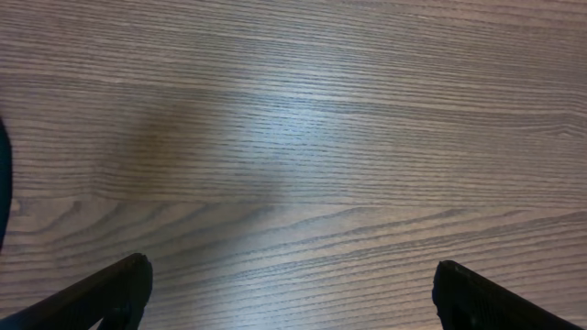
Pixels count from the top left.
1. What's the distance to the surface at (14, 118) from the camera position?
Approximately 20.8 cm.
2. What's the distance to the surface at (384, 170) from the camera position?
Approximately 27.1 cm.
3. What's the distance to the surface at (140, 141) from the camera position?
Approximately 22.7 cm.
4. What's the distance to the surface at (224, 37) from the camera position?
Approximately 23.1 cm.
